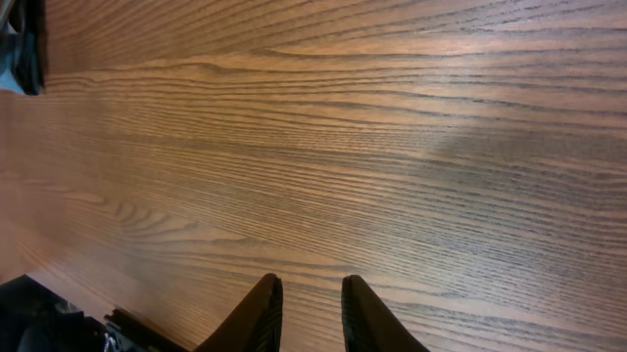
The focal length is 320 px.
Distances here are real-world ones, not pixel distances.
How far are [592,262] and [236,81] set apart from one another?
257 millimetres

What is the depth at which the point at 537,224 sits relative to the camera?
0.175 metres

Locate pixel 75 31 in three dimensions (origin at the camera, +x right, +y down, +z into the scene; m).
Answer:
(-0.262, -0.160, 0.351)

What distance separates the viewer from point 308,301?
11.13 inches

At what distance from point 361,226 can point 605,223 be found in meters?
0.134

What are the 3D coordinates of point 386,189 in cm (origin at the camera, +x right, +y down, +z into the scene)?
(5.1, 1.0, 21.5)

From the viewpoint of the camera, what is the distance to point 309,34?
0.697 ft

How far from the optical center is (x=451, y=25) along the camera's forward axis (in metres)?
0.170

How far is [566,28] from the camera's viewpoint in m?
0.147

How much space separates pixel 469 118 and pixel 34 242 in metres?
0.801

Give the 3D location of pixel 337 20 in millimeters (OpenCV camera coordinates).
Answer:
(17, -98, 200)

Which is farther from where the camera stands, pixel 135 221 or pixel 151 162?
pixel 135 221

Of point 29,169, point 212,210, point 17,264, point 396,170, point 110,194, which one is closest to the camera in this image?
point 396,170

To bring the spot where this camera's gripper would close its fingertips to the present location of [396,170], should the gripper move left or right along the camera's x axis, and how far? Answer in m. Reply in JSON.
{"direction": "right", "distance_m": 0.056}

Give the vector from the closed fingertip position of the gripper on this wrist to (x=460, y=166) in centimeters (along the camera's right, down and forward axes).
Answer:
(8.9, -4.0, 9.2)

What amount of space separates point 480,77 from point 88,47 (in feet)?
1.281

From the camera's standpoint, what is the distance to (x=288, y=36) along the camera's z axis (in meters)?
0.220

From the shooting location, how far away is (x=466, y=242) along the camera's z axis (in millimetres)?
197

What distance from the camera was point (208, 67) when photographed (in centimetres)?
26.6

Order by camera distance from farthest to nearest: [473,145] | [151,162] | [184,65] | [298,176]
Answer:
[151,162], [184,65], [298,176], [473,145]

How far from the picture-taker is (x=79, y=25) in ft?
1.131

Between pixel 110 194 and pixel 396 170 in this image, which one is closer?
pixel 396 170

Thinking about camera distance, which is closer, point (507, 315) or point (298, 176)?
point (507, 315)

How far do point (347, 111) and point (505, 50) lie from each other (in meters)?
0.094

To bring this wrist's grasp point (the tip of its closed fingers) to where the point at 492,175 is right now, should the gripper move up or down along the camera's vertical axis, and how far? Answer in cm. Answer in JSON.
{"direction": "up", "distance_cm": 3.4}

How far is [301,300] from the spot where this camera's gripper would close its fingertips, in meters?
0.208

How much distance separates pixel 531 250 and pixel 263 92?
20.5 centimetres
